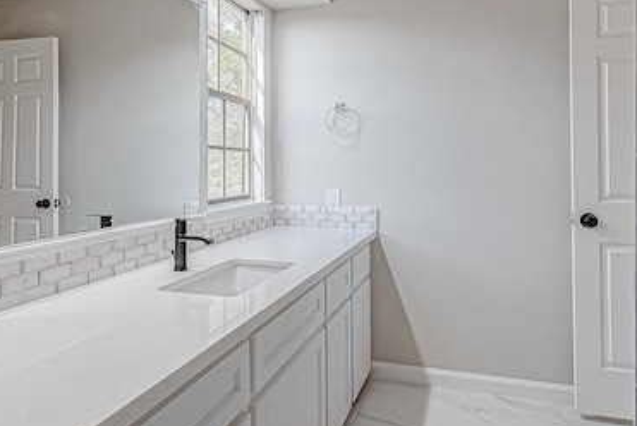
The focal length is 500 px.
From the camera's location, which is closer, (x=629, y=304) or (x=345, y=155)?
(x=629, y=304)

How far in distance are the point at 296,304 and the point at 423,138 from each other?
1.49 m

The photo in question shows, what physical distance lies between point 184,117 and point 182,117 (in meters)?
0.01

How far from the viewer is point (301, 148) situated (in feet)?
10.0

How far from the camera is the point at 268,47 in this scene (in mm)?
3005

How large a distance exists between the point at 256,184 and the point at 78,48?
1.55 meters

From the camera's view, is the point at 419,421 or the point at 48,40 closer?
the point at 48,40

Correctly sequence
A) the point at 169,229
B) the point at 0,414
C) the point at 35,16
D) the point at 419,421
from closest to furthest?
the point at 0,414 → the point at 35,16 → the point at 169,229 → the point at 419,421

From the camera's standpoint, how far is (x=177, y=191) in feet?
7.11

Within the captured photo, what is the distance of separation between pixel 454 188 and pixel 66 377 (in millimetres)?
2234

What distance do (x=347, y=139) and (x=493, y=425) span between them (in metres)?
1.65

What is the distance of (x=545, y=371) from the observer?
275 centimetres

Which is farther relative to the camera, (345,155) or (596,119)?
(345,155)

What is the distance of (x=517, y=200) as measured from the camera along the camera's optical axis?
8.81 feet

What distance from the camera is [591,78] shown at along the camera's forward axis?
238 centimetres

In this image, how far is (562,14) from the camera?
251 centimetres

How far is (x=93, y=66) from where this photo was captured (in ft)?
5.46

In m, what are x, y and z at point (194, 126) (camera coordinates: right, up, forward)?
(-0.57, 0.40, 2.25)

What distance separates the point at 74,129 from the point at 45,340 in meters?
0.74

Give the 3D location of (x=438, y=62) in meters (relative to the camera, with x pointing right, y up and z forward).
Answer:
(0.68, 0.85, 2.73)

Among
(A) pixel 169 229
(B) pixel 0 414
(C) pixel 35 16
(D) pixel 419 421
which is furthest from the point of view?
(D) pixel 419 421

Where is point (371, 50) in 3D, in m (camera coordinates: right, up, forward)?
(0.31, 0.96, 2.85)

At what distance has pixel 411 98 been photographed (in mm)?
2799
